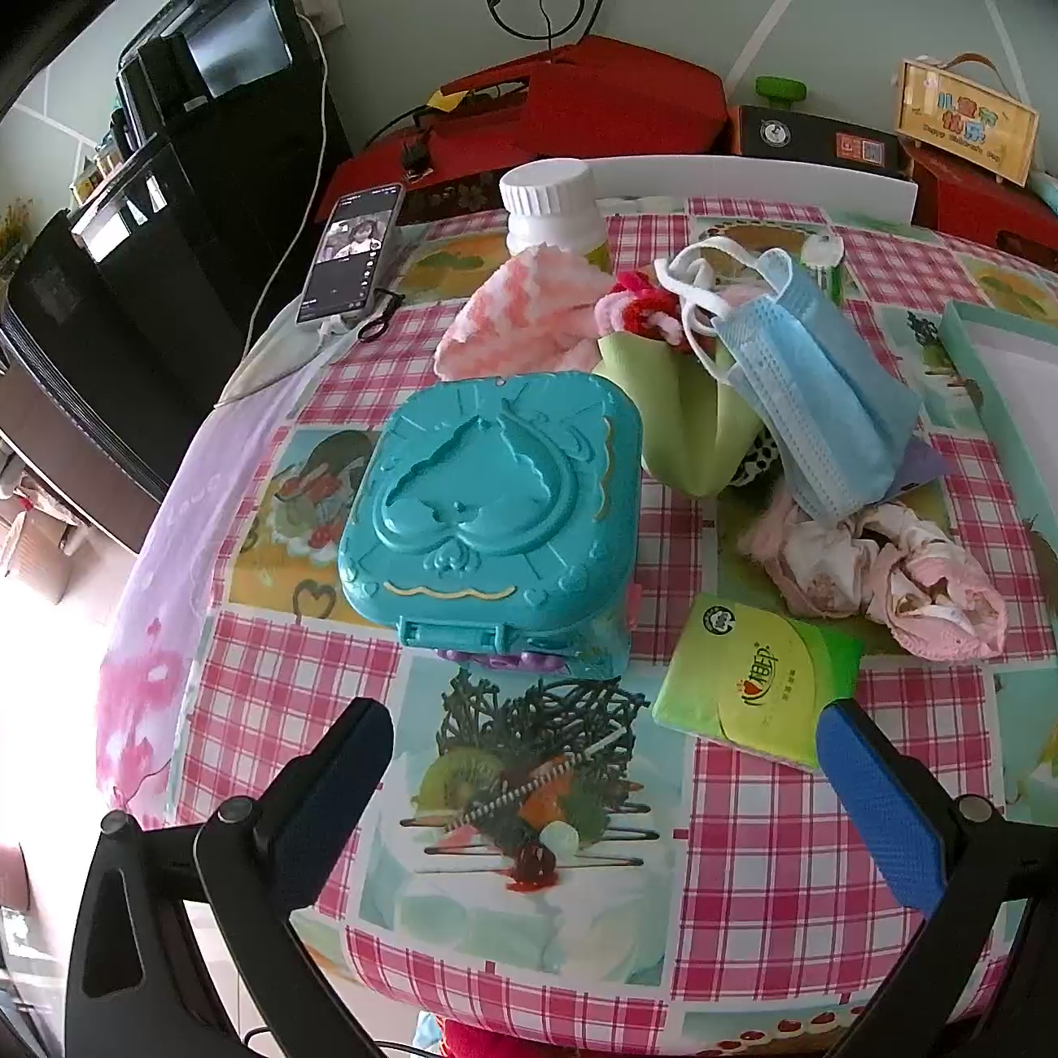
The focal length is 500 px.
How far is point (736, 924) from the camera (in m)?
0.12
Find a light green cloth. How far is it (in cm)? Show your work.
Location: (687, 416)
Edges: (601, 353), (736, 470)
Size in pixels = sqrt((736 - 601)^2 + (470 - 353)^2) = 179 px
Physical size ≈ 6.4 cm
Depth = focal length * physical size / size in pixels = 500 * 6.4 / 179 = 17.9 cm
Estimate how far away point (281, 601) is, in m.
0.21
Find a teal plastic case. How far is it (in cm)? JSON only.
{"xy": [491, 505], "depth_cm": 11.2}
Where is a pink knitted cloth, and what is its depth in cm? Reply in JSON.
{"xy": [524, 318], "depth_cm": 21.1}
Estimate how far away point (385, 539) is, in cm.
11.6
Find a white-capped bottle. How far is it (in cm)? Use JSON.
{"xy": [553, 208], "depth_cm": 20.5}
